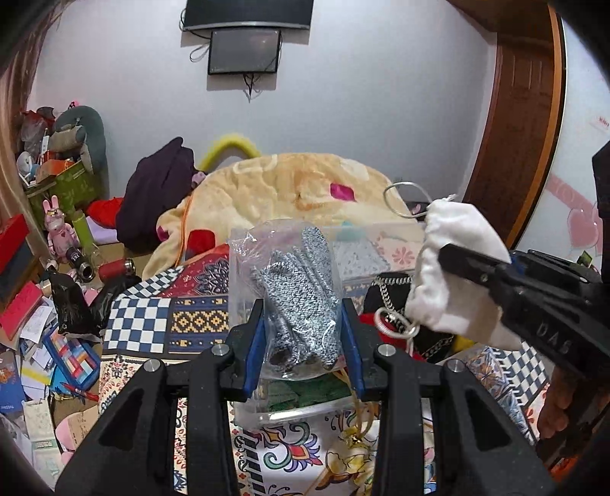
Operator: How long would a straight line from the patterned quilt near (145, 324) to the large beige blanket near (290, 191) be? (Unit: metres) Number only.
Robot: 0.57
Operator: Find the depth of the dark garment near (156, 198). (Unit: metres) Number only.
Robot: 0.60
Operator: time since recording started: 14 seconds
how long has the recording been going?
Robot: it's been going for 14 seconds.
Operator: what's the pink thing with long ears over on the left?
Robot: a toy bunny
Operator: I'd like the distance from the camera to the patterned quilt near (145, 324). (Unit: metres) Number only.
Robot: 0.20
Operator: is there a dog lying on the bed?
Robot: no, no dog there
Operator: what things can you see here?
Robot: there's a beige blanket, a patterned bedspread, a clear plastic bin, a bagged grey fabric item, a white cloth pouch, a pink bunny toy, some papers and a wooden door.
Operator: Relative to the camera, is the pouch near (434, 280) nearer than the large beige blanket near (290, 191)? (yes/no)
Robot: Yes.
